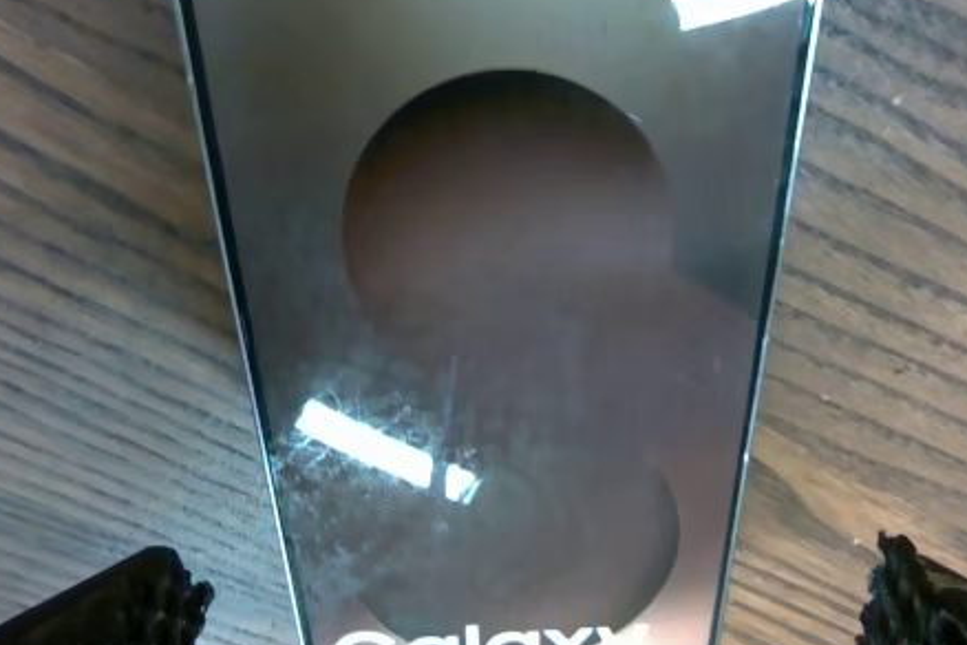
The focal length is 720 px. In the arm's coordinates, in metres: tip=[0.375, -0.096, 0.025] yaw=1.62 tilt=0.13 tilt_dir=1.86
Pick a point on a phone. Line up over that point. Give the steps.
Phone: at (500, 104)
Going straight down, the gripper lands at: (512, 463)
Offset right in the image ≈ -0.001 m
Offset up in the image ≈ 0.058 m
Image right, in the arm's axes = (cos(yaw), sin(yaw)) = (cos(1.62), sin(1.62)) = (-0.049, 0.999)
Image up, in the arm's axes = (-sin(yaw), cos(yaw)) = (-0.999, -0.049)
Move = offset right × image right + offset up × image up = -0.001 × (-0.049, 0.999) + 0.058 × (-0.999, -0.049) = (-0.058, -0.004) m
New position = tip + move = (0.375, -0.096) + (-0.058, -0.004) = (0.317, -0.100) m
Distance to move = √((-0.058)² + (-0.004)²) = 0.058 m
Lined up before moving (within 0.02 m)? 0.058 ≥ 0.02, so no
